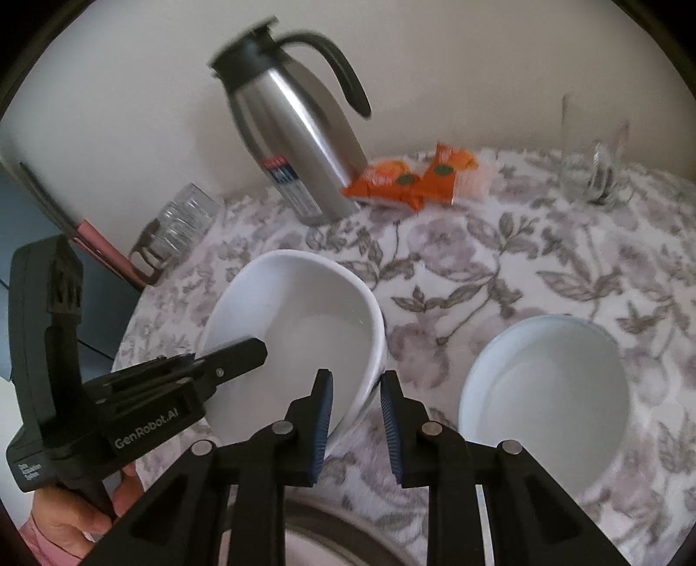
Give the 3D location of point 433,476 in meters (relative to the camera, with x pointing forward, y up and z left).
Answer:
(0.062, -0.048, -0.023)

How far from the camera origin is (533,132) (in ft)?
0.89

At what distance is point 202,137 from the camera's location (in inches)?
16.76

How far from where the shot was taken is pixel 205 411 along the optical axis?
101 millimetres

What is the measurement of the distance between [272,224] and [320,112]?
0.702 feet

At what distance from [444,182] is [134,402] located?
0.999ft

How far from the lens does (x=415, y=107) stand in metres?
0.31

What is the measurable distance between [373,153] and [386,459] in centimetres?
44.1

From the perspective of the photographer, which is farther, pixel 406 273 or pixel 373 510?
pixel 406 273

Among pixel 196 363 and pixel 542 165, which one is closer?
pixel 196 363

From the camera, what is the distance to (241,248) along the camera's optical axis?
0.42 metres

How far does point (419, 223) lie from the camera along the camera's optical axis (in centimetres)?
28.2

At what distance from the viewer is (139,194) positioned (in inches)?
24.40

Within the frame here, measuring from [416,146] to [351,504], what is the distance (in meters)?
0.47

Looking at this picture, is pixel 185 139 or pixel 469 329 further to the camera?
pixel 185 139

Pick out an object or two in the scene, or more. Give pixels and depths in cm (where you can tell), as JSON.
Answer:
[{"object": "glass cup", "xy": [596, 170]}, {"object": "dark-rimmed basin", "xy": [348, 536], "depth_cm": 13.3}]

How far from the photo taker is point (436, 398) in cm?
18.9

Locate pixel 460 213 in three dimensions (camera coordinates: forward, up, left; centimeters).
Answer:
(26.4, 10.2, -11.7)
